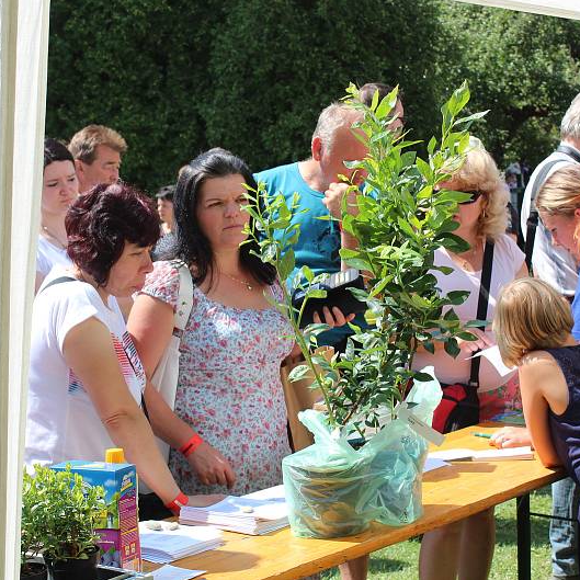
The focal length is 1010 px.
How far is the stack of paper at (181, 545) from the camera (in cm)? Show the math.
Endpoints: (139, 541), (223, 541)
Physical size ~ 19.6 cm
Size in pixels = 223 - 139 = 84 px
Depth = focal length * physical size / size in pixels = 1010 * 19.6 / 84 = 235.7 cm
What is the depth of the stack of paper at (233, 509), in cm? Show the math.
Endpoints: (180, 522), (285, 500)
Physical size ~ 26.8 cm
Size in pixels = sqrt((285 - 180)**2 + (522 - 500)**2) = 107 px
Depth = focal length * physical size / size in pixels = 1010 * 26.8 / 107 = 253.0 cm
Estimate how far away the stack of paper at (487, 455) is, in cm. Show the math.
Endpoints: (427, 456), (533, 453)
Physical size ~ 33.3 cm
Size in pixels = sqrt((533 - 427)**2 + (456 - 453)**2) = 106 px
Depth = focal length * physical size / size in pixels = 1010 * 33.3 / 106 = 317.3 cm
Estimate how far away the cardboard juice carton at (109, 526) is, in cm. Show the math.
Endpoints: (104, 461), (104, 566)
Physical size ~ 21.1 cm
Size in pixels = 566 - 461 = 105 px
Depth = focal length * physical size / size in pixels = 1010 * 21.1 / 105 = 203.0 cm
